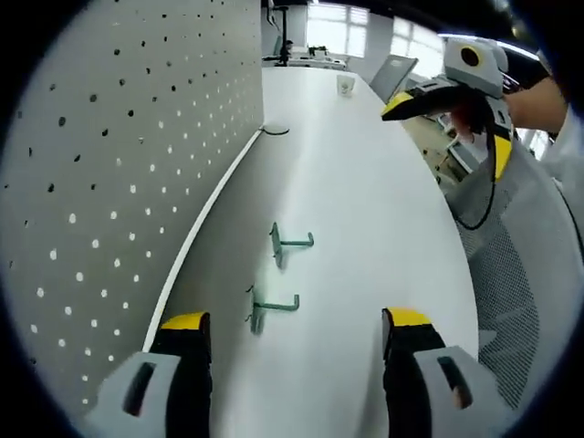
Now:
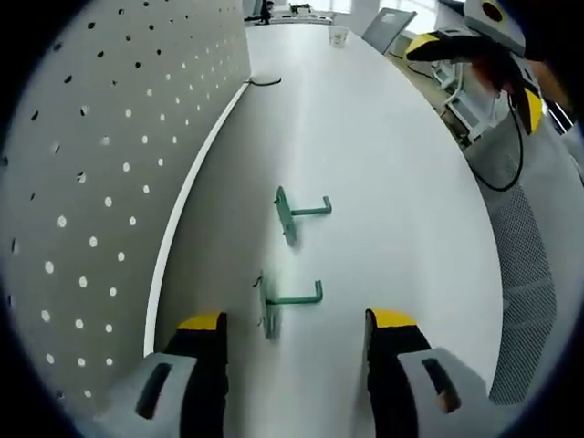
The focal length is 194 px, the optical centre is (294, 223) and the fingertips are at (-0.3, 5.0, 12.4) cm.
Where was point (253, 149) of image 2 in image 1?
[258, 191]
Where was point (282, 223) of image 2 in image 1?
[273, 248]
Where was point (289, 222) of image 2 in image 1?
[279, 249]
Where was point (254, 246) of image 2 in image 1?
[250, 263]
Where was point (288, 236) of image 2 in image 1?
[277, 259]
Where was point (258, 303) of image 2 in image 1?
[248, 303]
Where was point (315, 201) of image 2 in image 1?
[301, 235]
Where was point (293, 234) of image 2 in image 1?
[280, 259]
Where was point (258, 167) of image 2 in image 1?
[260, 205]
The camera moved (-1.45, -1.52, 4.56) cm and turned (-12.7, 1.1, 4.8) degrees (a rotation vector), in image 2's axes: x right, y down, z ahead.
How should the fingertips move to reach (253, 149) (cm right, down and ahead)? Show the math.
In image 1: (258, 191)
Lens distortion: small
Corrected for the turn = (258, 191) rotated by (12.7, -1.1, -4.8) degrees = (247, 148)
Shift in x = 247 - 253 = -6 px, too small to triangulate
Estimated depth ≈ 18.9 cm
Right of the camera ≈ -4.4 cm
Down from the camera ≈ -7.8 cm
Offset = (right, down, depth) - fingertips = (-4.4, -7.8, 18.9) - (-0.3, 5.0, 12.4) = (-4.1, -12.8, 6.5) cm
If I closed now, would that point be between the fingertips? no
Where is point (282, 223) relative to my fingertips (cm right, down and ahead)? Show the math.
In image 1: (273, 248)
Lens distortion: small
Corrected for the turn = (273, 248) rotated by (12.7, -1.1, -4.8) degrees = (270, 207)
Shift in y = 207 - 223 = -16 px
Pixels from centre = 207 - 223 = -16 px
Depth = (focal length · move down - pixels from centre · move ahead) / shift = (194 · (-1.52) - (-16) · 4.56) / (-16) = (-294.88 - (-72.96)) / (-16) = -221.92 / (-16) = 13.9 cm
Right of the camera = (x - centre x) · depth / focal length = (282 - 294) · 13.9 / 194 = -0.9 cm
Down from the camera = (y - centre y) · depth / focal length = (223 - 223) · 13.9 / 194 = 0.0 cm
Offset = (right, down, depth) - fingertips = (-0.9, 0.0, 13.9) - (-0.3, 5.0, 12.4) = (-0.6, -5.0, 1.5) cm
If I closed now, would that point be between the fingertips? no
